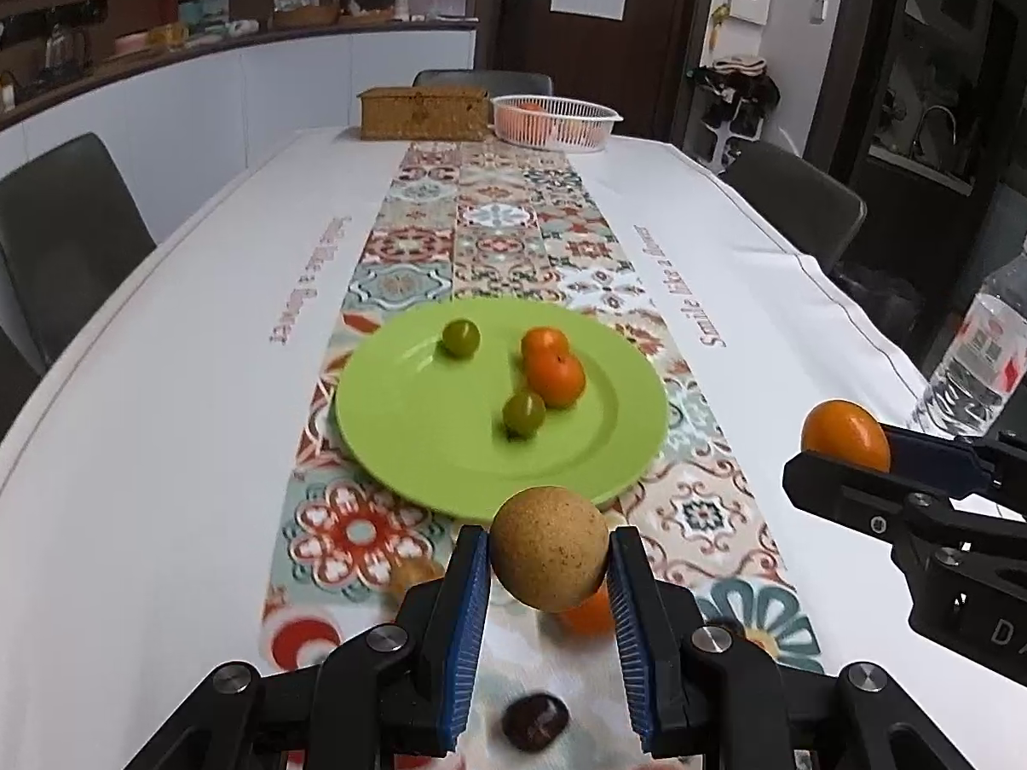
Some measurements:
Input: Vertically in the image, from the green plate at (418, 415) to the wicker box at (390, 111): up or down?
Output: up
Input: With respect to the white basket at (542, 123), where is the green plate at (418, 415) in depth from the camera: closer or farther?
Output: closer
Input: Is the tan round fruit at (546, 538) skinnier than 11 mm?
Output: no
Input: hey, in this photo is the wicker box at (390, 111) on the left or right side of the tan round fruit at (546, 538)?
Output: left
